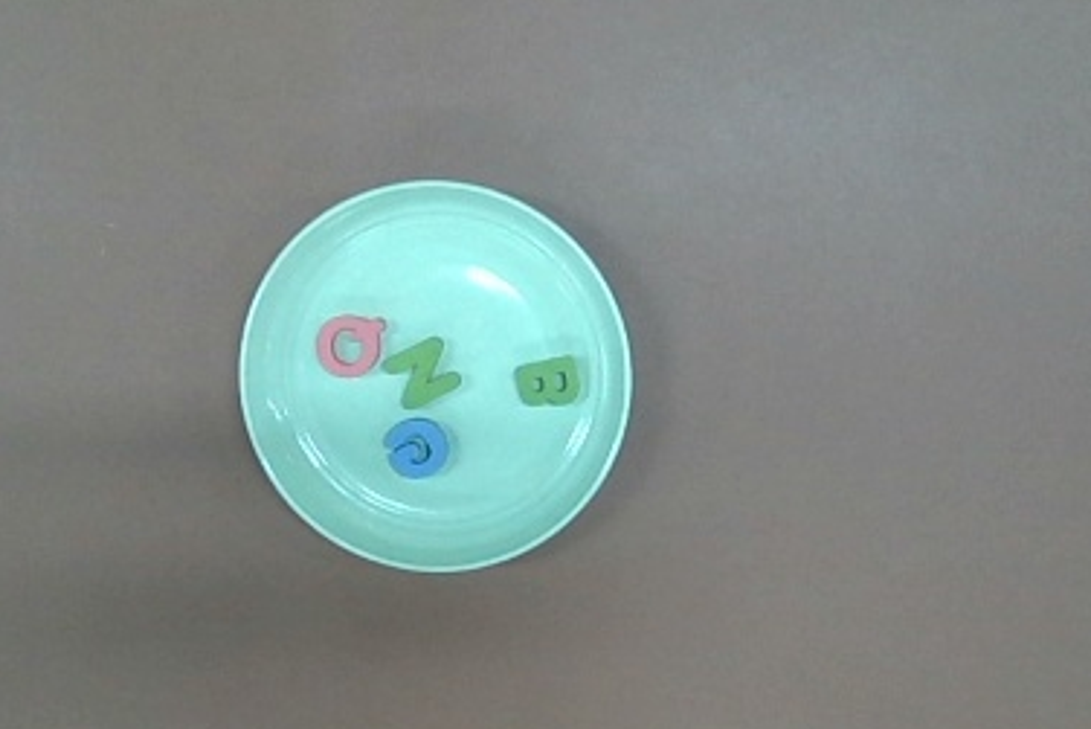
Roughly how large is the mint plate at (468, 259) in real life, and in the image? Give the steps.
Real span ≈ 19.8 cm
Opposite edges: (239, 377), (631, 377)
Apparent span = 631 − 239 = 392 px
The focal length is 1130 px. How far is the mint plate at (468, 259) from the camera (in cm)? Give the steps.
Distance = focal length × real span ÷ apparent span = 1130 × 19.8 ÷ 392 = 57.1 cm
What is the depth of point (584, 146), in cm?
57.1
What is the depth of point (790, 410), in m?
0.59
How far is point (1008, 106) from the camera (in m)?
0.56
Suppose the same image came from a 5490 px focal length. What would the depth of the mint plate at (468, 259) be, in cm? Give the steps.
Distance = focal length × real span ÷ apparent span = 5490 × 19.8 ÷ 392 = 277.3 cm
